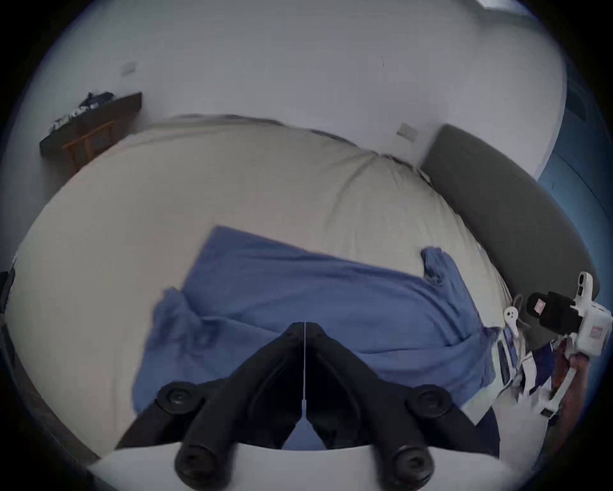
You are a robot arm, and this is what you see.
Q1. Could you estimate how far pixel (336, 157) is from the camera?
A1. About 75.6 cm.

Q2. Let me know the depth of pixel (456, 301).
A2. Roughly 33.5 cm.

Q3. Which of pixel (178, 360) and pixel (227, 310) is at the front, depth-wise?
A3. Should be pixel (178, 360).

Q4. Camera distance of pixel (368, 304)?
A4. It's roughly 27.8 cm from the lens.

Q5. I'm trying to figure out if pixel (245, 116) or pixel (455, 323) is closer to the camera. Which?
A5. Pretty sure it's pixel (455, 323).

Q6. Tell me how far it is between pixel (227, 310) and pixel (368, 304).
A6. Roughly 21.5 cm.

